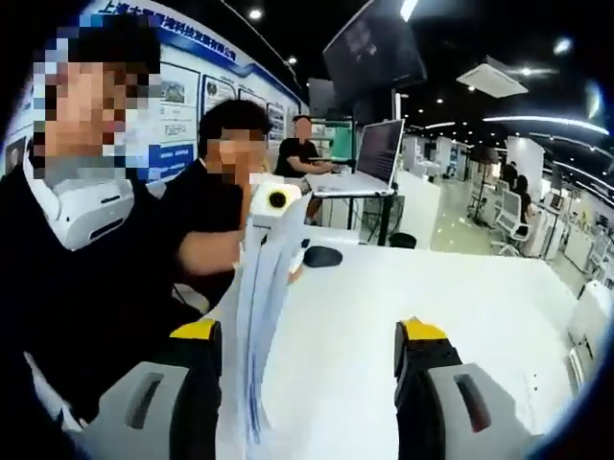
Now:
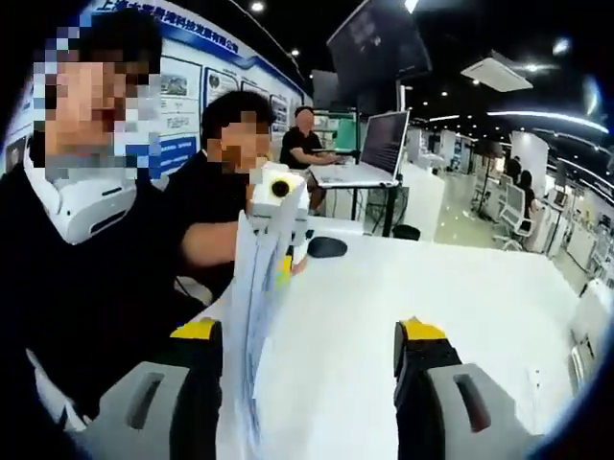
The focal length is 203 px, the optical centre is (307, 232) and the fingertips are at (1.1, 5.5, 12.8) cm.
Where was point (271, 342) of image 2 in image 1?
[274, 346]
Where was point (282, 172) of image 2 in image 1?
[279, 183]
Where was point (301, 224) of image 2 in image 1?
[298, 233]
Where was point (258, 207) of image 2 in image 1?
[256, 218]
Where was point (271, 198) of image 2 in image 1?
[269, 209]
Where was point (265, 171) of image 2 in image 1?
[262, 181]
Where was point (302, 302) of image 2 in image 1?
[299, 310]
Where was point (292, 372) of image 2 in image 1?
[291, 376]
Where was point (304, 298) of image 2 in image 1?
[302, 305]
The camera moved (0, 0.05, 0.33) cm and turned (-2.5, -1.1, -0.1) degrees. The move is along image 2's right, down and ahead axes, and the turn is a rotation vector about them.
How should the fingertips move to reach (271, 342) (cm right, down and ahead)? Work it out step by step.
In image 1: (274, 346)
Lens distortion: too large to triangulate
Estimated depth ~ 26.9 cm
Right of the camera ~ -5.4 cm
Down from the camera ~ 16.5 cm
Offset = (right, down, depth) - fingertips = (-5.4, 16.5, 26.9) - (1.1, 5.5, 12.8) = (-6.5, 11.0, 14.1) cm
Would closing now pinch that exact spot? no
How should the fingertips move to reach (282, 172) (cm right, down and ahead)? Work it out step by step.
In image 1: (279, 183)
Lens distortion: small
Without the rotation = (279, 183) rotated by (2.5, 1.1, 0.1) degrees = (283, 174)
Parallax in y = 174 - 172 = 2 px, too small to triangulate
Estimated depth ~ 25.8 cm
Right of the camera ~ -3.3 cm
Down from the camera ~ -8.1 cm
Offset = (right, down, depth) - fingertips = (-3.3, -8.1, 25.8) - (1.1, 5.5, 12.8) = (-4.4, -13.6, 13.0) cm
Would closing now pinch that exact spot? no
